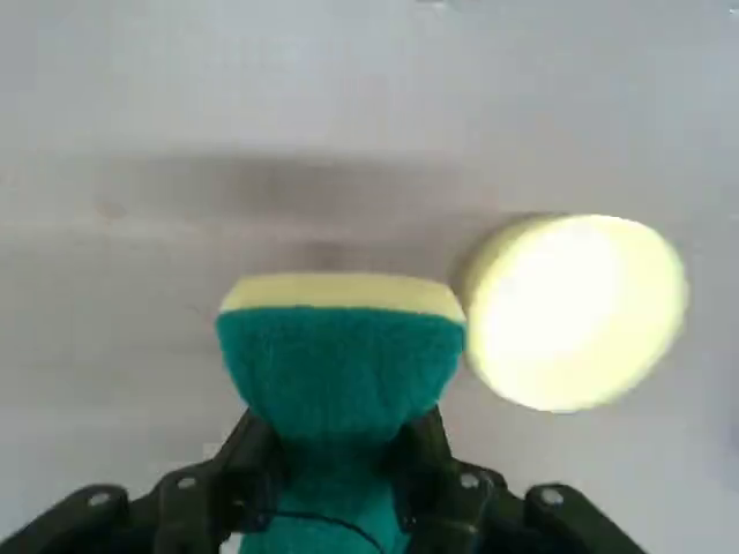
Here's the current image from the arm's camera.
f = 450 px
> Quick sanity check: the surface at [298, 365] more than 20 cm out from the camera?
No.
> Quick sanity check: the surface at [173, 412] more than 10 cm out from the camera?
Yes.
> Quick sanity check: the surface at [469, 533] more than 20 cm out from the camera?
No.
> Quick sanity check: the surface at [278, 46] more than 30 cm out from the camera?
No.
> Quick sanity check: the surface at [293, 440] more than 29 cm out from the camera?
No.
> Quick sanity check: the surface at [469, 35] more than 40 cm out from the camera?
No.
